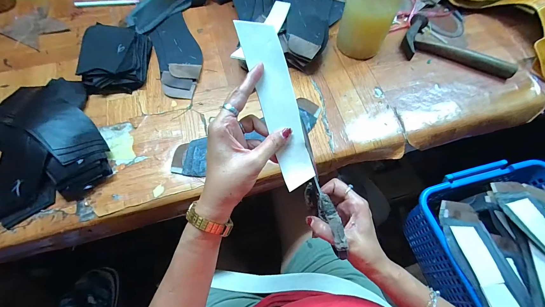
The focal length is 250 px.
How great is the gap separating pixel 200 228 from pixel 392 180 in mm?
792

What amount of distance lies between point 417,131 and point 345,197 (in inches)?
8.66

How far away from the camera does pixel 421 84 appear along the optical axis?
0.499 m

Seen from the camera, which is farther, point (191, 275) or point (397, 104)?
point (397, 104)

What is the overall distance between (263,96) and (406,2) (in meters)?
0.530

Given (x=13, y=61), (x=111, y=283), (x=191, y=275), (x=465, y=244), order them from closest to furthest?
(x=191, y=275) < (x=465, y=244) < (x=13, y=61) < (x=111, y=283)

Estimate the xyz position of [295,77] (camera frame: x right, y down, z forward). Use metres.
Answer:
(0.045, -0.153, 0.506)

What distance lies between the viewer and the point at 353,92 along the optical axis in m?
0.488

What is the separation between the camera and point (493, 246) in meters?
0.441

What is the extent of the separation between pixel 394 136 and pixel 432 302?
0.825 feet

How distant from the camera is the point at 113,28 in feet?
1.649

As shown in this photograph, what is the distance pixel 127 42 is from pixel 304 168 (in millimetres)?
436

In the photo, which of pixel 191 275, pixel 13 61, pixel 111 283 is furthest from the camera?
pixel 111 283

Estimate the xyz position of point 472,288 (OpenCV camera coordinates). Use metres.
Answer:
(0.338, 0.227, 0.427)

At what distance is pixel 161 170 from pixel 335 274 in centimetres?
37.0

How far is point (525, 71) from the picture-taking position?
20.23 inches

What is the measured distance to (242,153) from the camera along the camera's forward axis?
275 mm

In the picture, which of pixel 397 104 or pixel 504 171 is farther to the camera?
pixel 504 171

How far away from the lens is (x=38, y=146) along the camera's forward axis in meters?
0.385

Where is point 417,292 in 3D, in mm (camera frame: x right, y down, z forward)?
(178, 171, 310)

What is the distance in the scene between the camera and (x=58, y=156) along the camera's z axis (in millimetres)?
385

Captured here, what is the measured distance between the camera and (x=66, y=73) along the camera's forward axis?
1.626 feet
